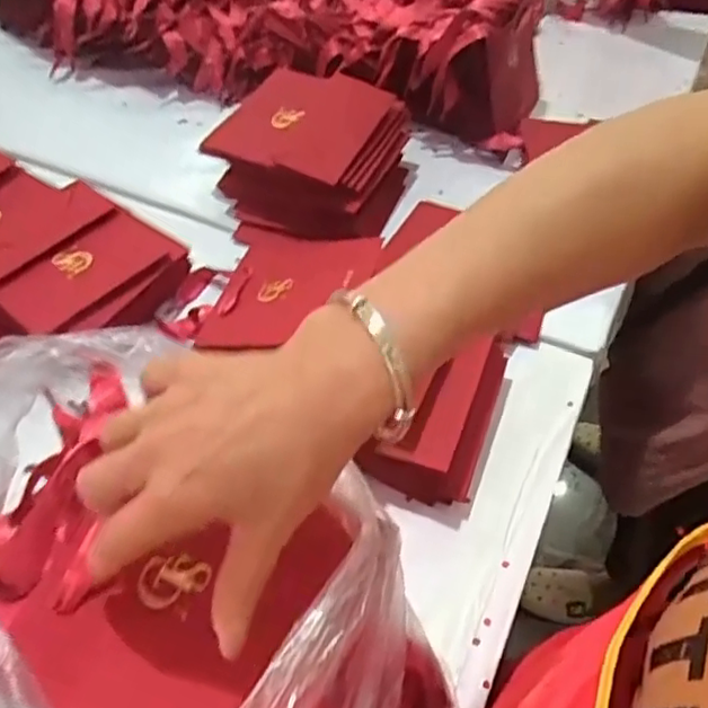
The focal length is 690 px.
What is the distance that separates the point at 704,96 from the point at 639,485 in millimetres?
641

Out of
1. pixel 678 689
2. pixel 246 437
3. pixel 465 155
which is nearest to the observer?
pixel 678 689

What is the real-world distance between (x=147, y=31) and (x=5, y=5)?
0.259m

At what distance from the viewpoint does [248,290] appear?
0.607 metres

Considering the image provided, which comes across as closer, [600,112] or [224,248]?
[224,248]

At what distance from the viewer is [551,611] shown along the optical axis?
131.6 centimetres

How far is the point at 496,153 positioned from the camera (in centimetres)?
77.0

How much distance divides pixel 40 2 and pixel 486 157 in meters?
0.604

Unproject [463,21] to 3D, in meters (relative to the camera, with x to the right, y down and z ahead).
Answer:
(0.111, -0.337, 0.699)

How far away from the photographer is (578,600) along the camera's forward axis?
132.4cm

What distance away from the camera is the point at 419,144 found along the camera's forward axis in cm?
79.7

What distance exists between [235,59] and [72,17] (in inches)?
7.87

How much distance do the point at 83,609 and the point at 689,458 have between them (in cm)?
68.6

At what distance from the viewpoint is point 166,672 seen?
301mm

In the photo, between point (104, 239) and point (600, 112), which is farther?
point (600, 112)

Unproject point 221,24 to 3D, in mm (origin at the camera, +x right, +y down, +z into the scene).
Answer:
(-158, -394, 825)

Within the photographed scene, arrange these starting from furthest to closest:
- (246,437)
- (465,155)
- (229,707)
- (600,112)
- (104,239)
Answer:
(600,112) > (465,155) > (104,239) > (229,707) > (246,437)

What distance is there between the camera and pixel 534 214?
269mm

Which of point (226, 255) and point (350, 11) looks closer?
point (226, 255)

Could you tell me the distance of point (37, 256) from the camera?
613 mm

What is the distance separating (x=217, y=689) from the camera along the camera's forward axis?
30.1cm

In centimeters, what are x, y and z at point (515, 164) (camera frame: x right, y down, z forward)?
(18.2, -21.4, 77.7)

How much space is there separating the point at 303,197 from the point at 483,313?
43.7 centimetres
